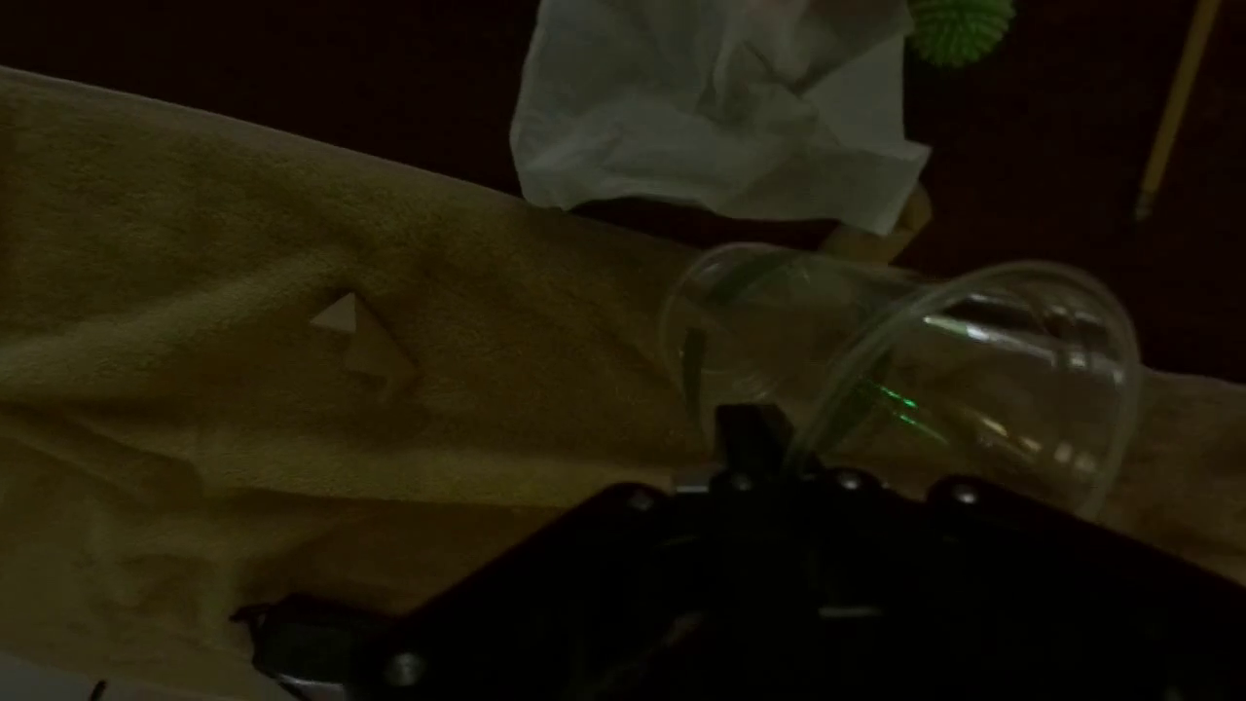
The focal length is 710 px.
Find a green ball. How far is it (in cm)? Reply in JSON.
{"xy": [958, 28], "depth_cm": 27.0}
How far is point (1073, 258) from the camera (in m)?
0.356
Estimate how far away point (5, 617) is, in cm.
62.0
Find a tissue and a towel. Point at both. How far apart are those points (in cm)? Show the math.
Tissue: pixel (721, 128), depth ≈ 30.8 cm
Towel: pixel (243, 408), depth ≈ 44.3 cm
Gap across the image ≈ 30.8 cm
Depth gap = 44.3 − 30.8 = 13.5 cm
Straight-line distance = √(gap across the image² + depth gap²) = √(30.8² + 13.5²) = 33.6 cm
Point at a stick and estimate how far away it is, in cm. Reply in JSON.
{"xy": [1178, 108], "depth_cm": 30.6}
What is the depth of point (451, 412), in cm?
43.4
